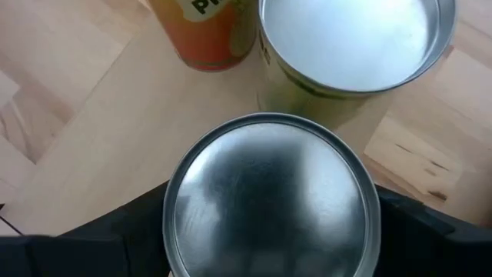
the can at [209, 26] separation from fingertips: 93 mm
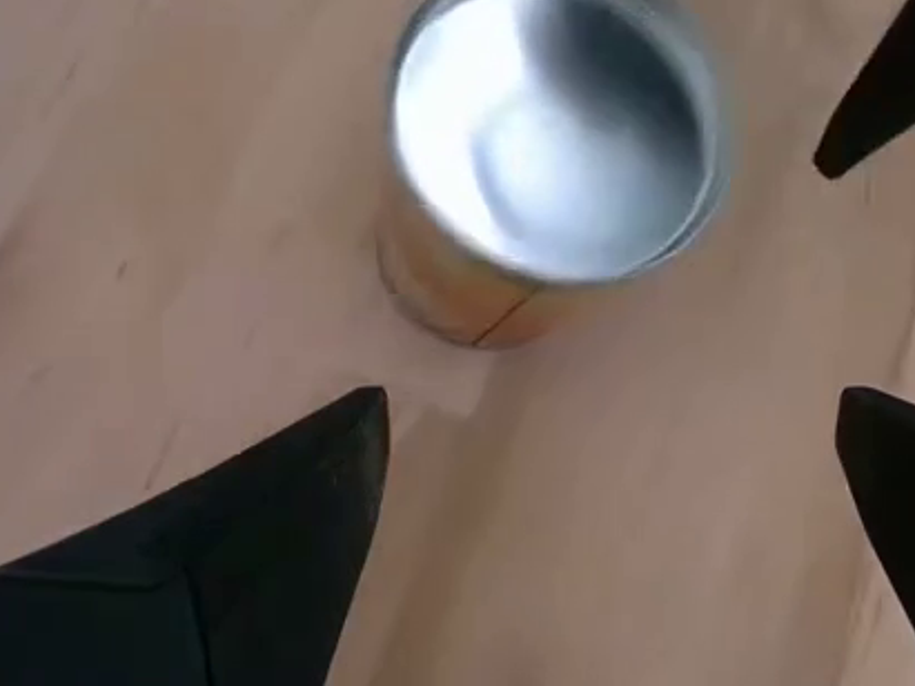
the can separation from fingertips: 60 mm
